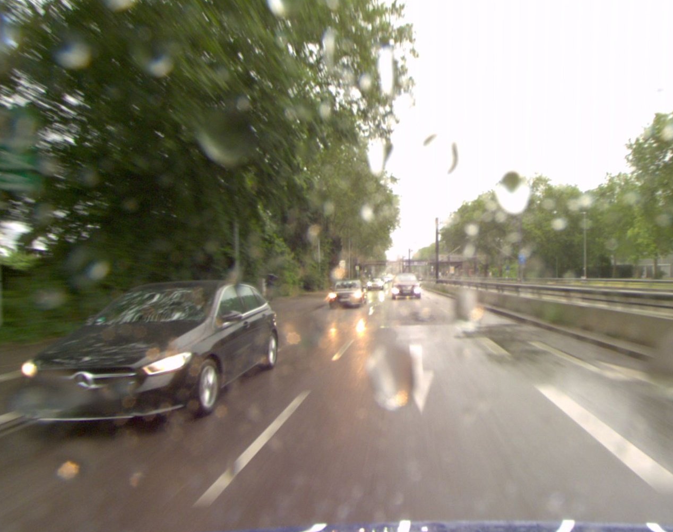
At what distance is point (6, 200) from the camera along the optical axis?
1614 centimetres

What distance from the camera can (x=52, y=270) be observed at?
14.6 m

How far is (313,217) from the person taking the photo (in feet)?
140

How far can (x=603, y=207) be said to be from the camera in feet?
227

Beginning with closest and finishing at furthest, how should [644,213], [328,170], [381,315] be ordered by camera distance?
[381,315] → [328,170] → [644,213]

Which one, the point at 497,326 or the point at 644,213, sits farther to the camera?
the point at 644,213

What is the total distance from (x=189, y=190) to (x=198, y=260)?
4.65m

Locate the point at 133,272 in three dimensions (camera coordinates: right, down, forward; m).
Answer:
(-6.26, 0.22, 16.54)

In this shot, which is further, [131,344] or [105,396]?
[131,344]

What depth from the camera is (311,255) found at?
51.3 meters

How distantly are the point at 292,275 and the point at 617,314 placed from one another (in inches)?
1267

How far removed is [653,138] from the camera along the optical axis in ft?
145

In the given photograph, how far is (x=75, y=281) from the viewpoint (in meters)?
14.9

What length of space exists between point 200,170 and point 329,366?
10429 mm

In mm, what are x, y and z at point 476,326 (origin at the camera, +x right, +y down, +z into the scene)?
(2508, 1071, 8186)

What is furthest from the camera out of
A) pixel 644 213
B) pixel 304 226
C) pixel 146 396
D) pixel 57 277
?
pixel 644 213

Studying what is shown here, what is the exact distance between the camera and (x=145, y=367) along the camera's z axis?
519cm

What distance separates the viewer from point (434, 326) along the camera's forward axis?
846 cm

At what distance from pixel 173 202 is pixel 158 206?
0.67 metres

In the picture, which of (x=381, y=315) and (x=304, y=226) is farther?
(x=304, y=226)

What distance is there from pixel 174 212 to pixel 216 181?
179cm

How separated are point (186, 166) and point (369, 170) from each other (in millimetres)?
34585

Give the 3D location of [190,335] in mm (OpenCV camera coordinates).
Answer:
(-1648, 832, 5988)
